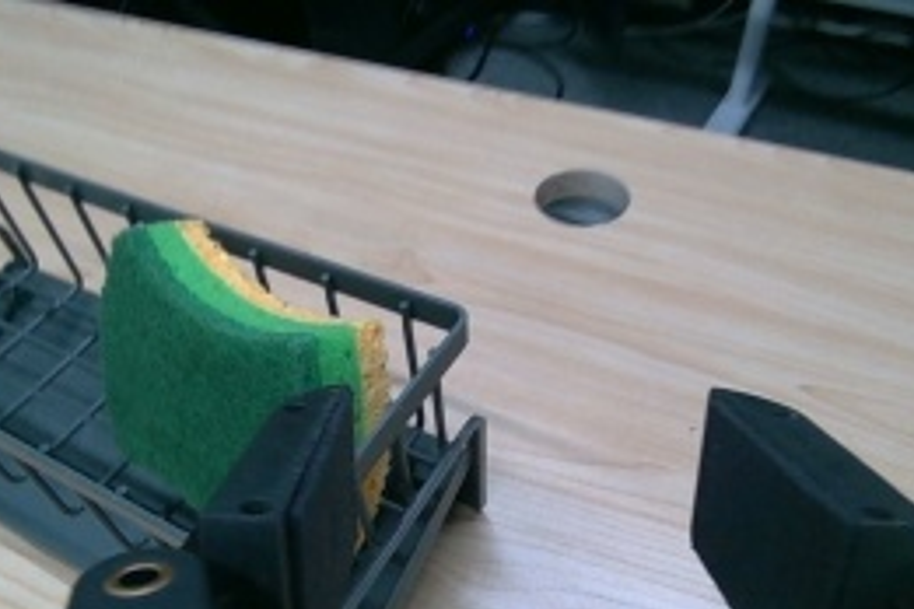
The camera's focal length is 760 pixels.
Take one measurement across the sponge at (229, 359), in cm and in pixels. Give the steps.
True size ≈ 6.2 cm
Edge pixels: (163, 476), (269, 291)
Apparent size = √((269 − 163)² + (476 − 291)²) = 213 px
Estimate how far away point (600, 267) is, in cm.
37.0
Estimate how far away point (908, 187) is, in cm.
39.9
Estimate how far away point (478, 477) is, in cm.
27.6
